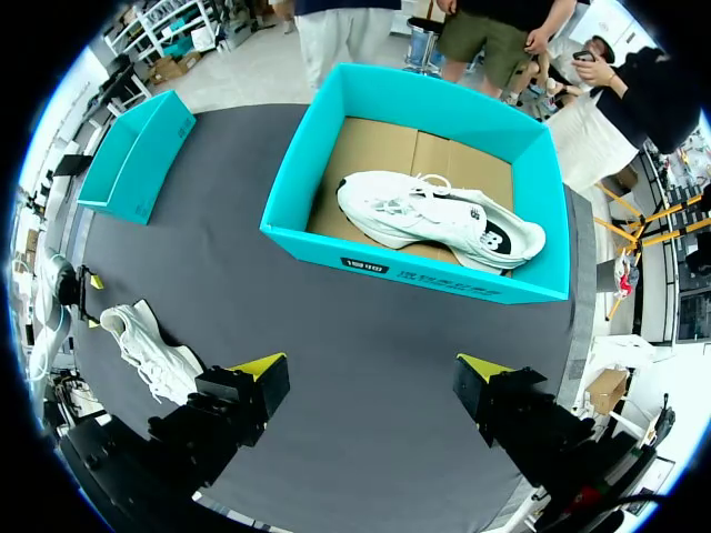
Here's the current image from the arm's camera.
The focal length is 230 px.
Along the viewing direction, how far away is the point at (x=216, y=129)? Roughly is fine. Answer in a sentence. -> The estimated depth of the point at (x=216, y=129) from the camera is 0.37 meters.
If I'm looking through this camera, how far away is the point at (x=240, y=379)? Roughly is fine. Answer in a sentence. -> The point at (x=240, y=379) appears at a camera distance of 0.06 meters.
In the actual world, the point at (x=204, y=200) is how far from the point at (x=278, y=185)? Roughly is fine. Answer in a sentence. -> The vector from the point at (x=204, y=200) to the point at (x=278, y=185) has a length of 0.27 meters.
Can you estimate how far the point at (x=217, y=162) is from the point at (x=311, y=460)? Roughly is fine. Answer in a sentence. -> The estimated distance from the point at (x=217, y=162) to the point at (x=311, y=460) is 0.60 meters.
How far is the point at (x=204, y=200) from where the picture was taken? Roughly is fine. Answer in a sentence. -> The distance between the lens and the point at (x=204, y=200) is 0.35 meters.
